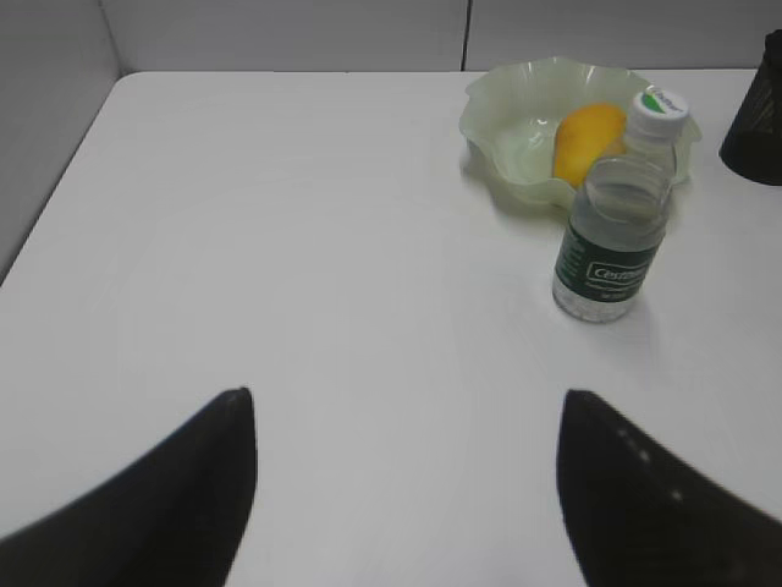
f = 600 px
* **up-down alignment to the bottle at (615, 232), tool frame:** 1.5 inches down.
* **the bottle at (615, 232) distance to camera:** 15.1 inches.
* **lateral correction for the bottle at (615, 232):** 5.4 inches to the right.
